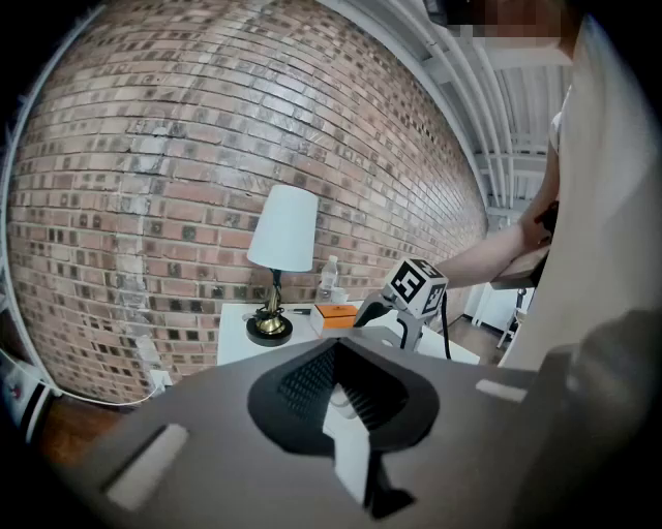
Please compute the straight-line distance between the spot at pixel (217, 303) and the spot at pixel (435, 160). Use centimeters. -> About 163.0 centimeters.
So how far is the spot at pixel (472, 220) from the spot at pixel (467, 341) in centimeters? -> Around 215.4 centimeters.
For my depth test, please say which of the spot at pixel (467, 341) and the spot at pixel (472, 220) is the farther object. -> The spot at pixel (467, 341) is more distant.
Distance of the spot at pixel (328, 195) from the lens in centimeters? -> That's 59.3 centimeters.
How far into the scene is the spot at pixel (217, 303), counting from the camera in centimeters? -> I'd estimate 47.3 centimeters.
